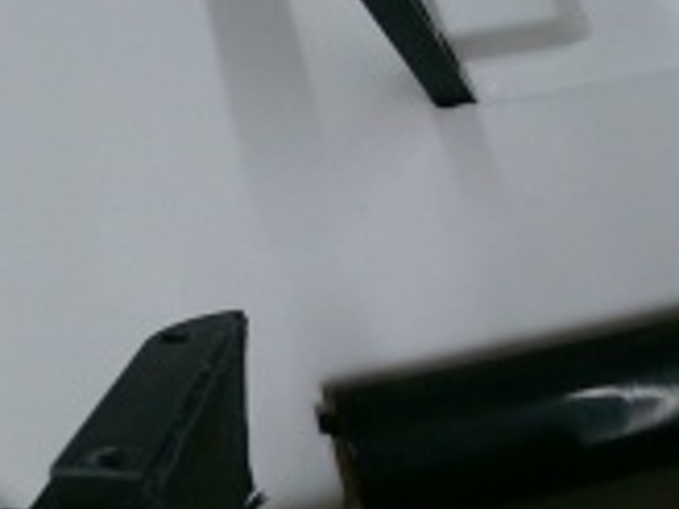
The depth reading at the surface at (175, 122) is 15.9 cm.
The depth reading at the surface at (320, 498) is 12.8 cm.
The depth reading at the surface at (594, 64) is 16.7 cm.
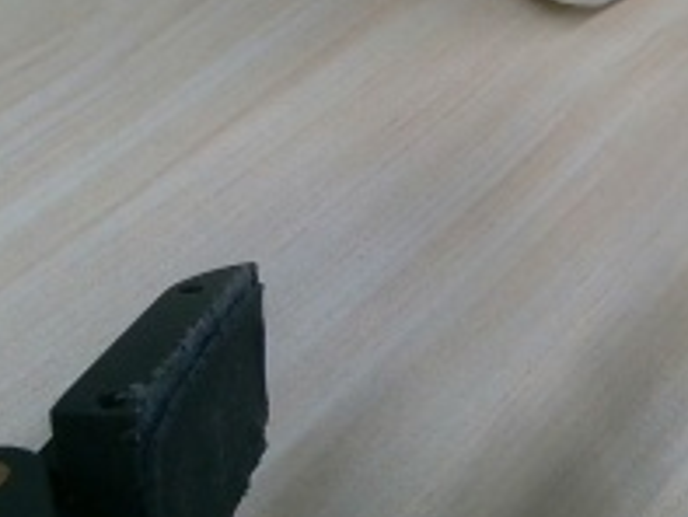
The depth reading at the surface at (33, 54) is 16.3 cm.
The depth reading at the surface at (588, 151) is 15.2 cm.
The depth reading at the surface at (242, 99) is 15.8 cm.
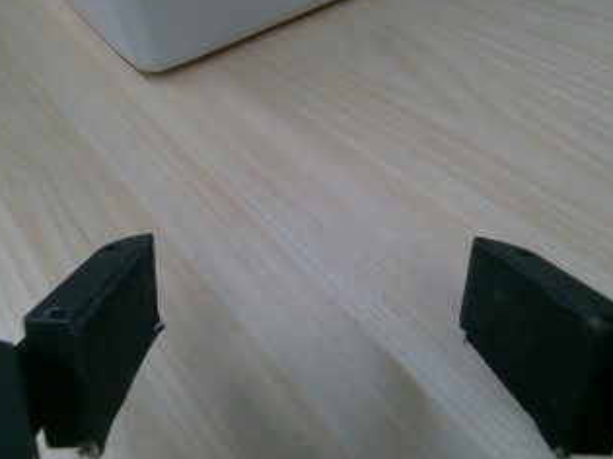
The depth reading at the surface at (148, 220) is 15.0 cm.
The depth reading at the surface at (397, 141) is 17.9 cm.
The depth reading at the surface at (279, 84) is 19.7 cm.
